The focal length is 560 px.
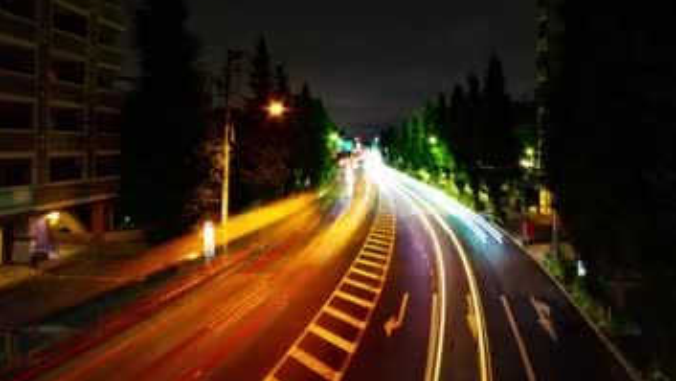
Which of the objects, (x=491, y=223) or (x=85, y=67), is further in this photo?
(x=491, y=223)

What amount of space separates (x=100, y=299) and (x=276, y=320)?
6.52m

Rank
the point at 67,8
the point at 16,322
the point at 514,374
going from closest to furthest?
the point at 514,374
the point at 16,322
the point at 67,8

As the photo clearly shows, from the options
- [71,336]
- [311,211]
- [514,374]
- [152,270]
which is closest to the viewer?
[514,374]

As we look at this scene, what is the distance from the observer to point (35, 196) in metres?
31.9

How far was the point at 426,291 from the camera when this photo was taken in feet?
77.0

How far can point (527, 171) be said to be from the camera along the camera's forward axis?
5643cm

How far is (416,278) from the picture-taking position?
1026 inches

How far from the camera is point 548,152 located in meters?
16.7

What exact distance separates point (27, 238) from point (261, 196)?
823 inches

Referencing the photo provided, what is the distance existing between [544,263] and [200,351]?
1890cm

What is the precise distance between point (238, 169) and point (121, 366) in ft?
103

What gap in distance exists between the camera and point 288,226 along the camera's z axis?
44.5m

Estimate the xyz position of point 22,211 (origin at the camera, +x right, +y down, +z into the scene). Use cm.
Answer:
(-1565, 103, 3074)

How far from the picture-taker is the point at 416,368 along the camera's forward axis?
1505 centimetres

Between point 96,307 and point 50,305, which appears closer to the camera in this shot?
point 96,307

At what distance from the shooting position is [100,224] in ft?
126

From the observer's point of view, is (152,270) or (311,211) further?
(311,211)

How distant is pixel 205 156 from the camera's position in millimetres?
35289

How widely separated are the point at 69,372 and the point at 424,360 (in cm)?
912

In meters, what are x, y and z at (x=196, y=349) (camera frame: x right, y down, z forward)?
(-3.94, 4.55, 16.93)

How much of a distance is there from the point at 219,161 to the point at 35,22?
11980mm

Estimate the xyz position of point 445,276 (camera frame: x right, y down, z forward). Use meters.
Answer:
(5.22, 4.13, 26.54)
